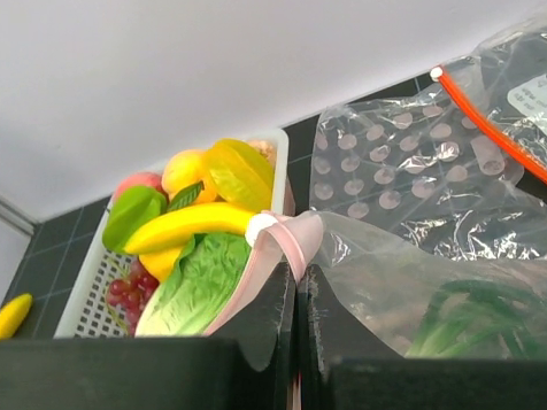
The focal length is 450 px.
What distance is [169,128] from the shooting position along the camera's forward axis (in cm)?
75.4

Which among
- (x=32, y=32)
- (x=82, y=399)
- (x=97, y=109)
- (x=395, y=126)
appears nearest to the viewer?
(x=82, y=399)

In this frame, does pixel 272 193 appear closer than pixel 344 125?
Yes

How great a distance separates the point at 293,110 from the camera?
712mm

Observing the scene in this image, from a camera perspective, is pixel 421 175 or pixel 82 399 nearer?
pixel 82 399

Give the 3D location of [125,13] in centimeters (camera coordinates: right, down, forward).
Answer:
(-19.2, -25.1, 61.3)

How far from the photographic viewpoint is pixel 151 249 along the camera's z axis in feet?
1.643

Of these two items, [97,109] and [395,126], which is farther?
[97,109]

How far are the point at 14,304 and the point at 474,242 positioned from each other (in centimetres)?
67.8

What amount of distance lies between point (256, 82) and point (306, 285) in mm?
598

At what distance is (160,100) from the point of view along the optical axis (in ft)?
2.343

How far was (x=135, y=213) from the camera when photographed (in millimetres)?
515

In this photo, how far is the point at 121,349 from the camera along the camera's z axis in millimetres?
35

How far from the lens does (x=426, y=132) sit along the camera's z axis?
0.555m

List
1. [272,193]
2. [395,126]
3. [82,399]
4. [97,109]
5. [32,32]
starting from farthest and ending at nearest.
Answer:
[97,109] → [32,32] → [395,126] → [272,193] → [82,399]

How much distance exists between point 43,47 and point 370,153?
1.566 ft

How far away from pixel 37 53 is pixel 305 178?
0.418 meters

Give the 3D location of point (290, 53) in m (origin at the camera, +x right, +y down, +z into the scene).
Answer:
(0.025, -0.214, 0.646)

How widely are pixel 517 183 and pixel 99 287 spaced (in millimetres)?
485

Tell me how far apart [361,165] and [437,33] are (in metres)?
0.221

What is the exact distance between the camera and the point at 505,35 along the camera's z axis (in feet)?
1.789

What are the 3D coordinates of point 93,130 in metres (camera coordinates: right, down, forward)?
(-0.293, -0.121, 0.762)

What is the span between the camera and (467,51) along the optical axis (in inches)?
24.48
